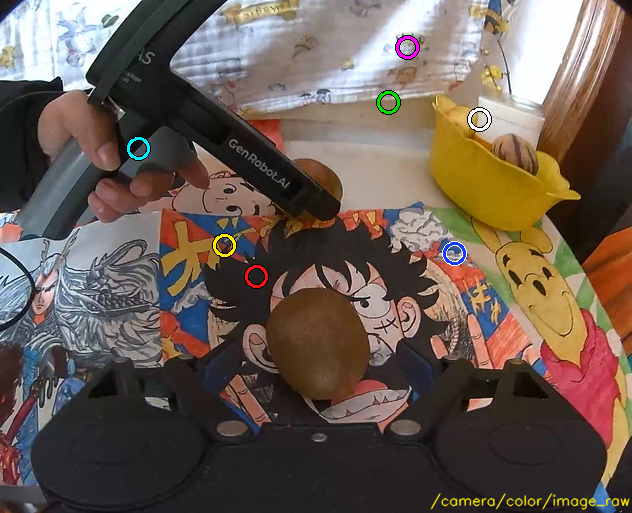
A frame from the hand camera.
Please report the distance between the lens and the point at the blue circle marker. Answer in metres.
0.253 m
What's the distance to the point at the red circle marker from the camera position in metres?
0.211 m
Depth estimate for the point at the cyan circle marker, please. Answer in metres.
0.122 m
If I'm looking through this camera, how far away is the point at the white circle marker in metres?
0.270 m
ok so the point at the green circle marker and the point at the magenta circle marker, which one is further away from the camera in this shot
The point at the green circle marker
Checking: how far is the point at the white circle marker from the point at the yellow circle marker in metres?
0.304 m
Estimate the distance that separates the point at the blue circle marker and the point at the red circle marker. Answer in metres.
0.177 m
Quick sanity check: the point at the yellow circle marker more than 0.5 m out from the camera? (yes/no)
No
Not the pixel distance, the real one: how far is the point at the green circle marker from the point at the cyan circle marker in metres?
0.324 m
